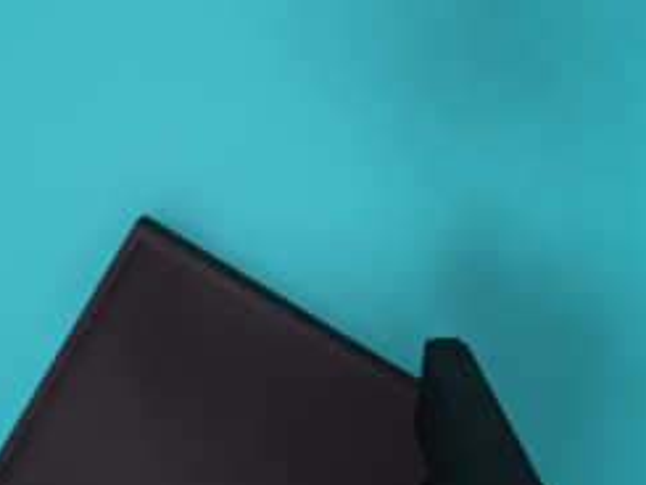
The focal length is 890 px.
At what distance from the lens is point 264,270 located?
0.256m

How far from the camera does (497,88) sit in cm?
25.3

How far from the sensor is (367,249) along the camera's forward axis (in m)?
0.257

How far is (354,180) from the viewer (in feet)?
0.833

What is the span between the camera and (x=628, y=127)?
25.7cm

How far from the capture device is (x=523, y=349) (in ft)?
0.869

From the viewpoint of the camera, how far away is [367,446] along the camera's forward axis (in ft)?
0.862

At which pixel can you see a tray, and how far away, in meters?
[214,473], 0.261 meters

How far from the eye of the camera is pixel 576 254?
0.859 ft

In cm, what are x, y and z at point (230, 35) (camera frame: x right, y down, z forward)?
(-2.6, -5.8, 24.5)

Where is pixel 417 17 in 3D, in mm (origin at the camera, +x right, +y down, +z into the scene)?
(26, -62, 248)
